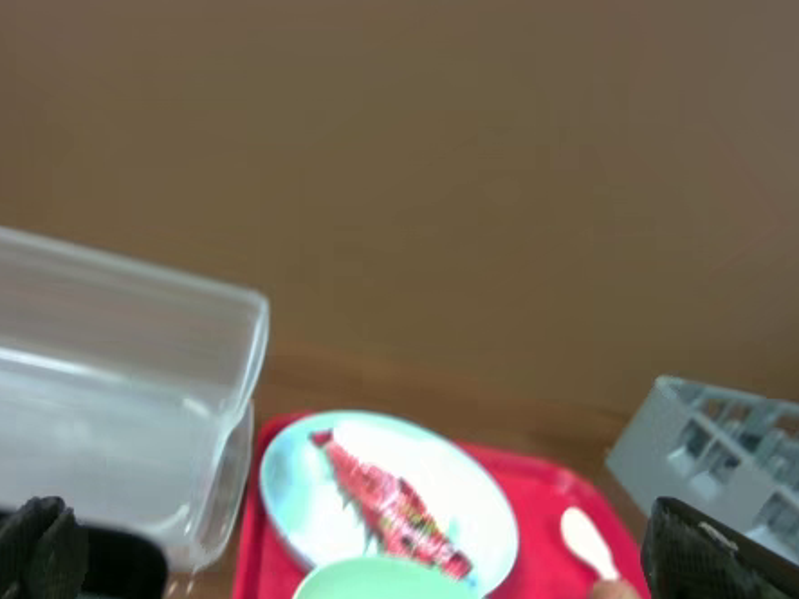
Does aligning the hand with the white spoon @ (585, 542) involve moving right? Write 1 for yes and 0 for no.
1
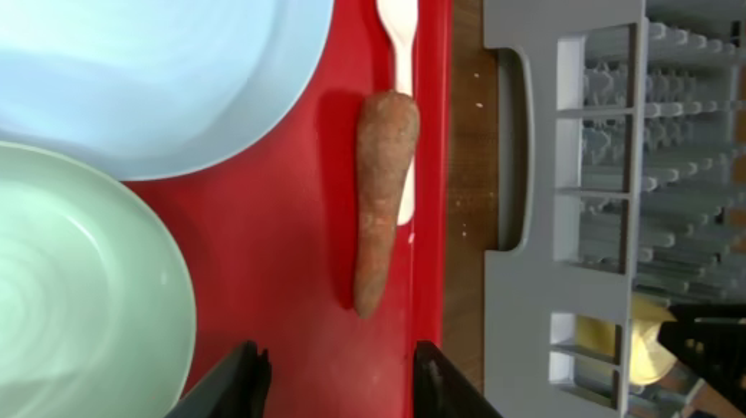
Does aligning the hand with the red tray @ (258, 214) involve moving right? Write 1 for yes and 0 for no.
0
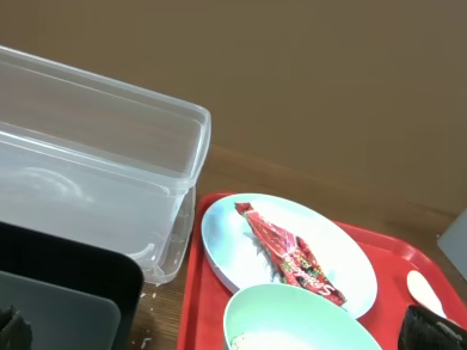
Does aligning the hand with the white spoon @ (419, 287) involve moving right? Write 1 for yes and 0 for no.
1
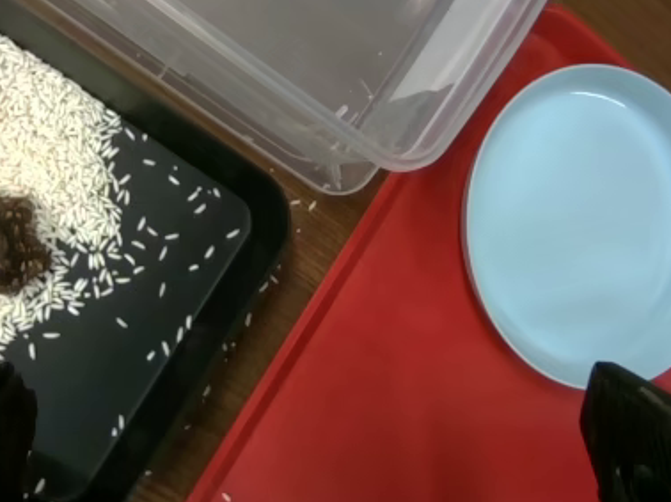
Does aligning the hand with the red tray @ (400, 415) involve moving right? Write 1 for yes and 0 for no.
1
